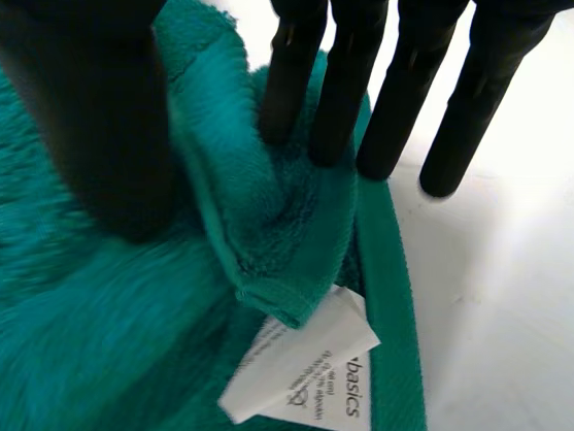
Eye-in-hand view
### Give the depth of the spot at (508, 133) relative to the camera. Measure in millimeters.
It's roughly 239 mm from the lens.

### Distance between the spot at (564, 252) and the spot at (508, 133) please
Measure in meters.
Looks like 0.089 m.

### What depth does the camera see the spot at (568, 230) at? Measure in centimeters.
Depth: 18.9 cm.

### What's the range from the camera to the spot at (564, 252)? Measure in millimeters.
It's about 179 mm away.

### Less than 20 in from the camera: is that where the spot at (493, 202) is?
Yep.

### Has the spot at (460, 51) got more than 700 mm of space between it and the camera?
Nope.

